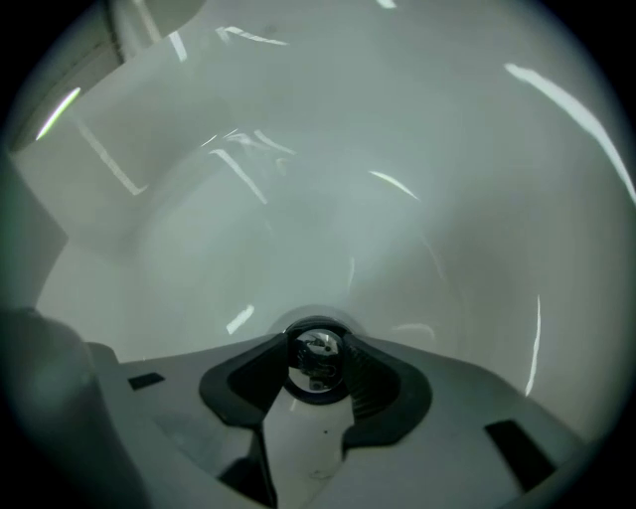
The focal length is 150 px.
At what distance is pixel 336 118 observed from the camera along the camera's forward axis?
17.5 centimetres

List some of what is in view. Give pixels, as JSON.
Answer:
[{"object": "round chrome drain stopper", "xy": [316, 370]}]

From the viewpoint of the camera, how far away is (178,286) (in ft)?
0.594
